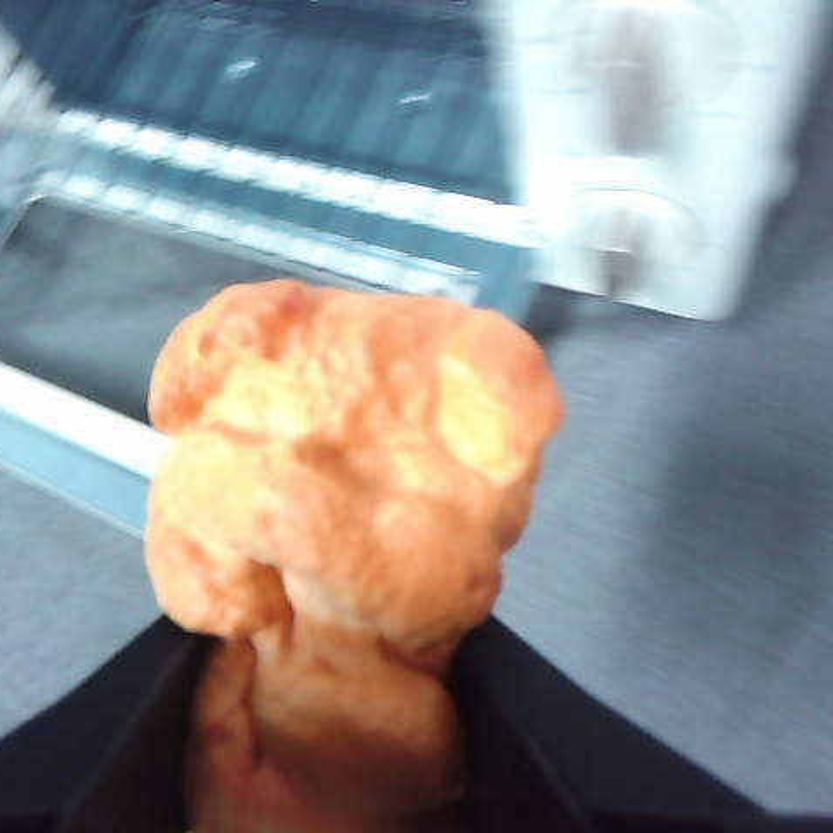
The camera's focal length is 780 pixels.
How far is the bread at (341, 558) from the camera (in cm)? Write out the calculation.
Real size ~ 4.1 cm
Opposite edges: (146, 553), (498, 562)
Size in pixels = sqrt((498 - 146)**2 + (562 - 553)**2) = 352 px
Depth = focal length * real size / size in pixels = 780 * 4.1 / 352 = 9.1 cm
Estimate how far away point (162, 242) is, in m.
0.42
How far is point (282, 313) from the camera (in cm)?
9.2
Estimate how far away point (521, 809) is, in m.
0.08
